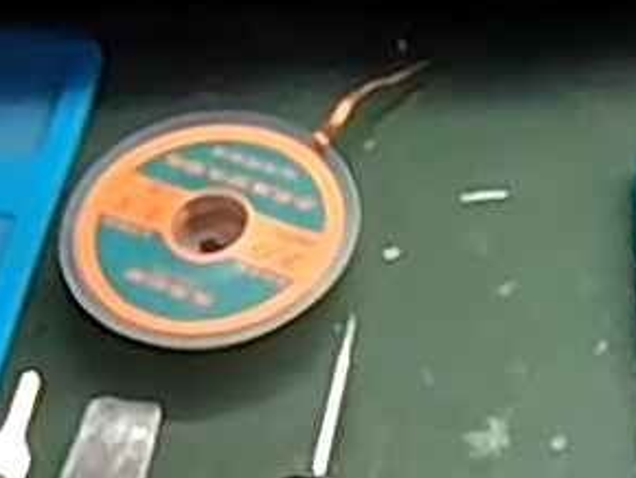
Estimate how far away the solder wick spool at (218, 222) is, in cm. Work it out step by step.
Edge pixels: (76, 302), (426, 62)
Real size: about 6.7 cm
Size in the image = sqrt((426 - 76)^2 + (302 - 62)^2) = 424 px
Focal length: about 1470 px
Depth = focal length * real size / size in the image = 1470 * 6.7 / 424 = 23.2 cm
